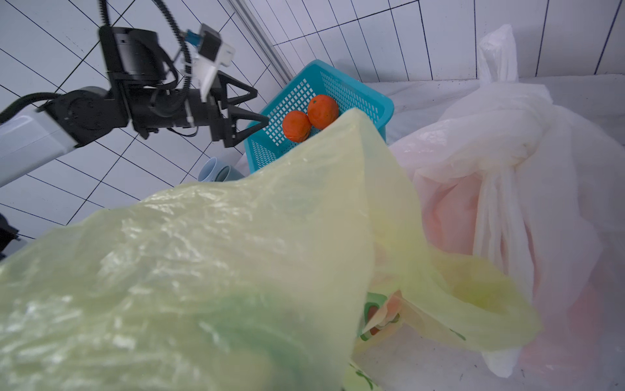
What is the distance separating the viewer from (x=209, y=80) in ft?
1.099

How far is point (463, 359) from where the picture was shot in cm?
22.5

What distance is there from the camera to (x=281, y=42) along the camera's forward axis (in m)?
0.689

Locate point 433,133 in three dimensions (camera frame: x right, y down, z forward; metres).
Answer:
(0.137, -0.061, 0.230)

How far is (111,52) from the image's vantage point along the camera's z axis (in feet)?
0.985

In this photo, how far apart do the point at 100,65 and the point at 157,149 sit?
0.220 m

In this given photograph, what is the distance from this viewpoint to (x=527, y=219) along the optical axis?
0.566 feet

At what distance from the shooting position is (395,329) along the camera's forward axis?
10.69 inches

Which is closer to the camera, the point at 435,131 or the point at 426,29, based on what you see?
the point at 435,131

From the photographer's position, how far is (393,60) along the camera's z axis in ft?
1.550

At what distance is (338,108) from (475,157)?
365mm

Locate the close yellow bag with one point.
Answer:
(176, 270)

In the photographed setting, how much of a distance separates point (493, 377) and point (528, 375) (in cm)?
2.6

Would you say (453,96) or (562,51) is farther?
(453,96)

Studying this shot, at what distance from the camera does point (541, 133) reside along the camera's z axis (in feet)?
0.591

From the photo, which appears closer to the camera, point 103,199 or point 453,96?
point 453,96

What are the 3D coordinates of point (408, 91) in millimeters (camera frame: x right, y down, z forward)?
(218, -203, 455)

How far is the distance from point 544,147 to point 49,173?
2.993 ft
